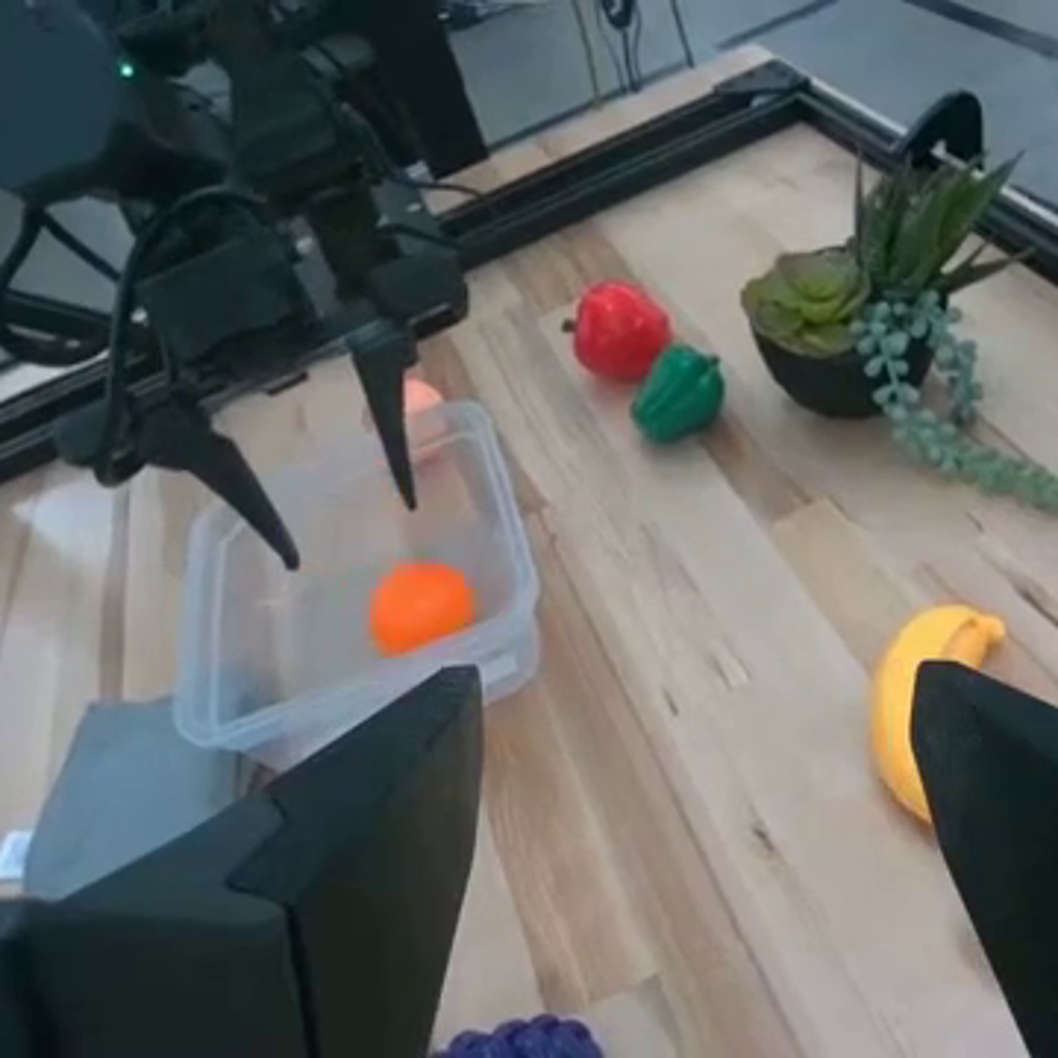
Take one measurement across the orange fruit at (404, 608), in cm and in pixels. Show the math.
True span ≈ 5.1 cm
Edges: (369, 623), (466, 582)
Span in pixels = √((466 - 369)² + (623 - 582)²) = 105 px
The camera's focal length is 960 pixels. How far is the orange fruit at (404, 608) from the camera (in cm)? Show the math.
Depth = focal length · true span / span in pixels = 960 · 5.1 / 105 = 46.6 cm
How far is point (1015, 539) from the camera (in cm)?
43.8
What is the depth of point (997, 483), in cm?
45.7
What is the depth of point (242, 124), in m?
0.387
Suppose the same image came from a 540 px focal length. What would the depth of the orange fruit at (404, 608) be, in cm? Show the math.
Depth = focal length · true span / span in pixels = 540 · 5.1 / 105 = 26.2 cm
